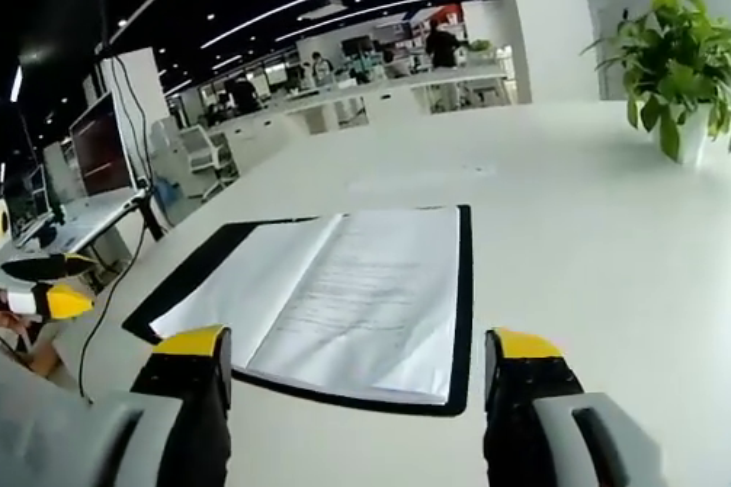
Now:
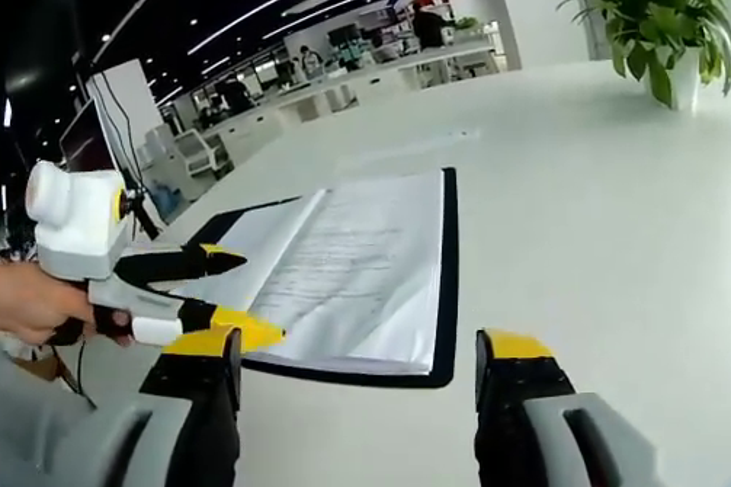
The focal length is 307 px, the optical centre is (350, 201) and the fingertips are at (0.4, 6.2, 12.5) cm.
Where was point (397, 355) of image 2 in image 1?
[418, 387]
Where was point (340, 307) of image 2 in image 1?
[363, 338]
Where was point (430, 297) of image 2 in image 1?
[448, 333]
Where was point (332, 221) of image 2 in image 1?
[350, 250]
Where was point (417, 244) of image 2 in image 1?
[435, 281]
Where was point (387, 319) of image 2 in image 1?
[409, 354]
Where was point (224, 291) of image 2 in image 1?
[239, 310]
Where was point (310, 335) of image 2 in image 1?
[334, 363]
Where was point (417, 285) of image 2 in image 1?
[436, 322]
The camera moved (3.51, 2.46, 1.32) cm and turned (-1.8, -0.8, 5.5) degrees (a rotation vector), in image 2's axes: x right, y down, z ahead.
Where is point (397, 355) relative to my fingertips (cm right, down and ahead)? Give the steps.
Same point in image 1: (418, 387)
Lens distortion: too large to triangulate
Estimated depth: about 18.4 cm
Right of the camera: about 3.1 cm
Down from the camera: about 10.2 cm
Offset = (right, down, depth) - fingertips = (3.1, 10.2, 18.4) - (0.4, 6.2, 12.5) = (2.7, 4.0, 5.9) cm
Between the fingers? no
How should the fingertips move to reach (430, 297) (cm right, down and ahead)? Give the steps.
Same point in image 1: (448, 333)
Lens distortion: too large to triangulate
Estimated depth: about 22.8 cm
Right of the camera: about 6.3 cm
Down from the camera: about 7.5 cm
Offset = (right, down, depth) - fingertips = (6.3, 7.5, 22.8) - (0.4, 6.2, 12.5) = (5.9, 1.3, 10.3) cm
Between the fingers? no
